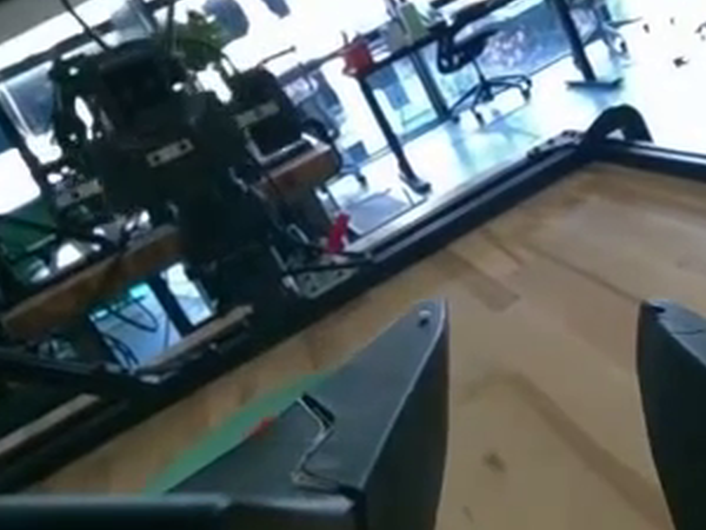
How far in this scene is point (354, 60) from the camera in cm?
415.0

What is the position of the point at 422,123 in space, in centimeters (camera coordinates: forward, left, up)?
(423.7, -39.1, 78.6)

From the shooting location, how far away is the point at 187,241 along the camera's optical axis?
736mm

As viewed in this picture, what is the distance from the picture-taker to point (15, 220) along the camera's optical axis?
2071 mm

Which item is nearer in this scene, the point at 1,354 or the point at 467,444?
the point at 467,444

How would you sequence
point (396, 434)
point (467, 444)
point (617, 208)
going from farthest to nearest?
point (617, 208) → point (467, 444) → point (396, 434)

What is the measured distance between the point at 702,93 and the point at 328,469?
3738 millimetres

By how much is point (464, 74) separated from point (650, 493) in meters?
4.07

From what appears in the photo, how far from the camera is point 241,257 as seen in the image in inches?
29.91

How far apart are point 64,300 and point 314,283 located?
1.16 meters

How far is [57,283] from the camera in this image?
6.084ft

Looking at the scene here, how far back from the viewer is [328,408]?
0.246ft

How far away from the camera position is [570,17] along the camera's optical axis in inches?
162.89

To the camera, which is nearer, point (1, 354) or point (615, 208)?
point (615, 208)

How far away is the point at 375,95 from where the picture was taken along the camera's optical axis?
417.3cm

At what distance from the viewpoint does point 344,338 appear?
0.70m

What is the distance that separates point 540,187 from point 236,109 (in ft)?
1.15

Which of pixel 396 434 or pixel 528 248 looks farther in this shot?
pixel 528 248

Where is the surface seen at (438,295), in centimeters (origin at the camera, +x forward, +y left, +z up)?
(67.5, -7.7, -2.6)

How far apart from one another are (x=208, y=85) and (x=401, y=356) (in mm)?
574

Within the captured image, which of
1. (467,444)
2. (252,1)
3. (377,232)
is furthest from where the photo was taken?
(252,1)

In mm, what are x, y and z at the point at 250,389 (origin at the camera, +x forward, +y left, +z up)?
(698, 85, -107)

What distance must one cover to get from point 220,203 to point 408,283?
0.612 ft
